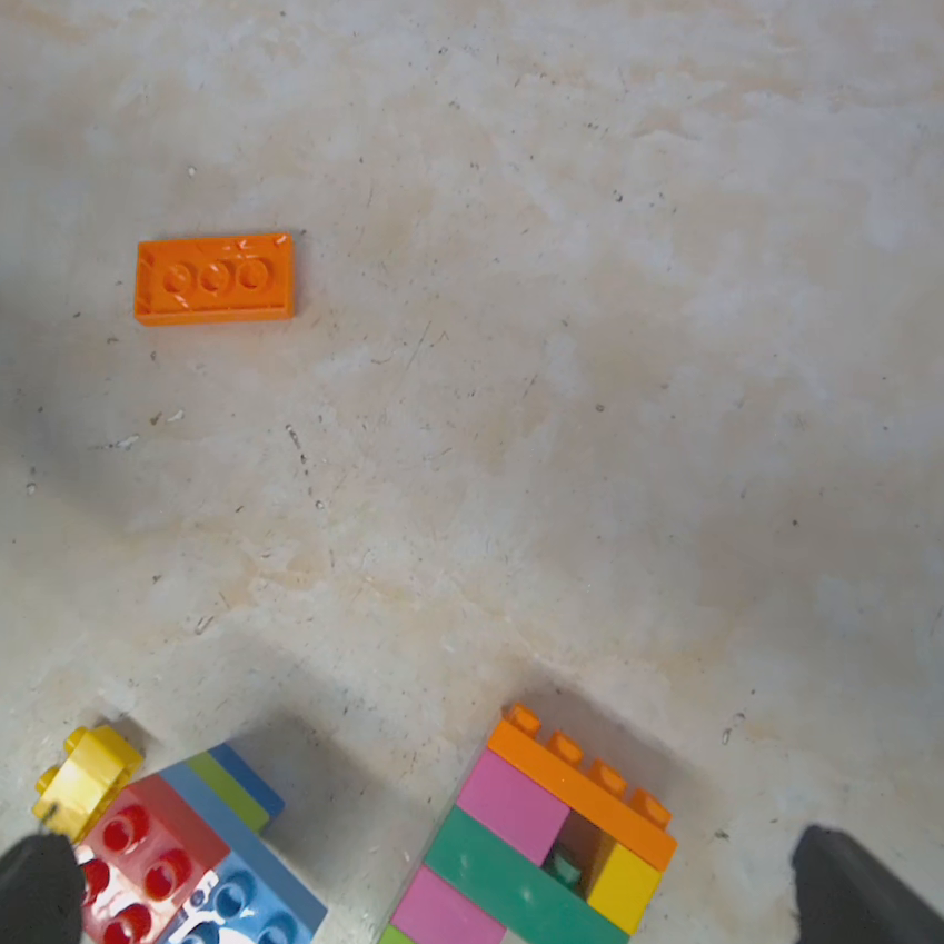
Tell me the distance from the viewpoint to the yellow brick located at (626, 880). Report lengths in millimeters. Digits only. 223
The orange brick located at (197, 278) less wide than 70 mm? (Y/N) Y
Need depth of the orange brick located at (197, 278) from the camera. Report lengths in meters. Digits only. 0.301
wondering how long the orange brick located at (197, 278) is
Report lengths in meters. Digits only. 0.065
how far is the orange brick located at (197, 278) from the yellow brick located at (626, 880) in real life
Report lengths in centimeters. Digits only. 24.9
